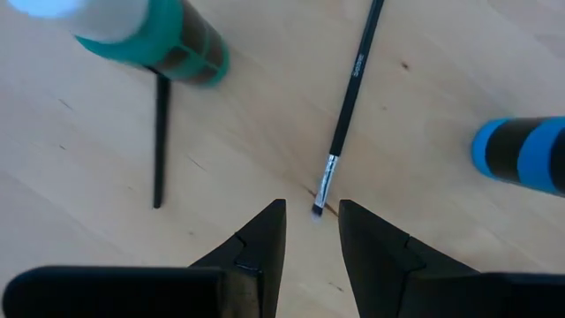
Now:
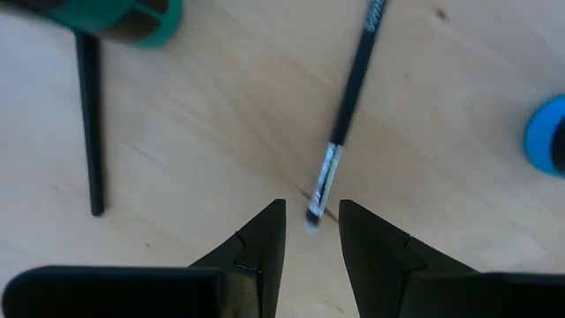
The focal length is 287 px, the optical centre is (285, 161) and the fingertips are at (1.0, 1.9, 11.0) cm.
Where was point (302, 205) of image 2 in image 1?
[309, 201]
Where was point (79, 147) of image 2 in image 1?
[149, 157]
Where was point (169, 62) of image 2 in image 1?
[217, 97]
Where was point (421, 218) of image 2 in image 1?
[400, 211]
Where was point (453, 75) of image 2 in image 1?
[416, 106]
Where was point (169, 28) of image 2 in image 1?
[219, 76]
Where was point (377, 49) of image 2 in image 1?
[362, 89]
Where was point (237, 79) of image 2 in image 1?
[263, 109]
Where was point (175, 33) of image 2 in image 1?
[222, 78]
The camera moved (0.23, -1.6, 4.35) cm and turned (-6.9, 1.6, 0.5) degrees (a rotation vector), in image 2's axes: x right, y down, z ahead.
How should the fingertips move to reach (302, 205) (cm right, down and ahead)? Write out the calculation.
In image 1: (309, 201)
Lens distortion: small
Without the rotation = (309, 201) rotated by (6.9, -1.6, -0.5) degrees = (301, 166)
Parallax in y = 166 - 205 = -39 px
Pixels from centre = 166 - 161 = 5 px
Depth = (focal length · move down - pixels from centre · move ahead) / parallax = (287 · (-1.6) - 5 · 4.35) / (-39) = (-459.2 - 21.75) / (-39) = -480.95 / (-39) = 12.3 cm
Right of the camera = (x - centre x) · depth / focal length = (302 - 285) · 12.3 / 287 = 0.7 cm
Down from the camera = (y - centre y) · depth / focal length = (205 - 161) · 12.3 / 287 = 1.9 cm
From the fingertips = (right, down, depth) - fingertips = (0.7, 1.9, 12.3) - (1.0, 1.9, 11.0) = (-0.3, 0.0, 1.3) cm
Is that point where the fingertips would close? maybe
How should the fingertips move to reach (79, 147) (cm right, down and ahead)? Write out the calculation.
In image 1: (149, 157)
Lens distortion: small
Without the rotation = (149, 157) rotated by (6.9, -1.6, -0.5) degrees = (138, 123)
Parallax in x = 138 - 79 = 59 px
Pixels from centre = 138 - 285 = -147 px
Depth = (focal length · move right - pixels from centre · move ahead) / parallax = (287 · 0.23 - (-147) · 4.35) / 59 = (66.01 - (-639.45)) / 59 = 705.46 / 59 = 12.0 cm
Right of the camera = (x - centre x) · depth / focal length = (79 - 285) · 12.0 / 287 = -8.6 cm
Down from the camera = (y - centre y) · depth / focal length = (147 - 161) · 12.0 / 287 = -0.6 cm
From the fingertips = (right, down, depth) - fingertips = (-8.6, -0.6, 12.0) - (1.0, 1.9, 11.0) = (-9.6, -2.5, 1.0) cm
Is that point where the fingertips would close? no
